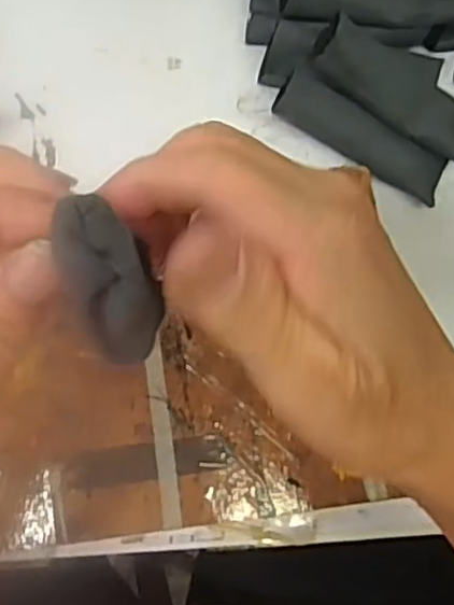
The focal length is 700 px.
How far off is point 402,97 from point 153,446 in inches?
9.00

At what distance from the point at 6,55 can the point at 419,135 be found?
245mm

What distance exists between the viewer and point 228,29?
417 millimetres

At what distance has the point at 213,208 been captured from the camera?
0.17 metres

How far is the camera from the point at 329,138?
1.309 ft

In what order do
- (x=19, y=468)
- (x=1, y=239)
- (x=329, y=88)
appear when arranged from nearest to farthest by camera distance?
(x=1, y=239)
(x=19, y=468)
(x=329, y=88)

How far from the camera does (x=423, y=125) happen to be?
1.287ft

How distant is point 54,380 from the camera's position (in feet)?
1.18

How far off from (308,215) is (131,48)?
292mm

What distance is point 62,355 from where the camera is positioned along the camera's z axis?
36.1 centimetres

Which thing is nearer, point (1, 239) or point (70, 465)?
point (1, 239)

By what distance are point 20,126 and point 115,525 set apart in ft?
0.75

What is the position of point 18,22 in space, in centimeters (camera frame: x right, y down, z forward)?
(-12.9, -17.3, 40.7)

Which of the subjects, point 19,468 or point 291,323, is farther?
point 19,468

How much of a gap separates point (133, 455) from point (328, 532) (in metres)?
0.11

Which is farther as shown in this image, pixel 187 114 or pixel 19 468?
pixel 187 114

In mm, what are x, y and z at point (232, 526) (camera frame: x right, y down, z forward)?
(1, 114, 374)

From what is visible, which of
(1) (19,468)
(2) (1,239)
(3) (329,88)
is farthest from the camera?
(3) (329,88)

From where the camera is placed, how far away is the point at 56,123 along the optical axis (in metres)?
0.40

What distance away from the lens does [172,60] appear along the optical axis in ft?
1.36

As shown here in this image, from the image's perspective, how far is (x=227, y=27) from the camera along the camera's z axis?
0.42 m

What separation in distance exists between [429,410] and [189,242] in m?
0.08

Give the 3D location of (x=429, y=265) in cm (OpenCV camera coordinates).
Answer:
(11.5, -2.3, 41.6)
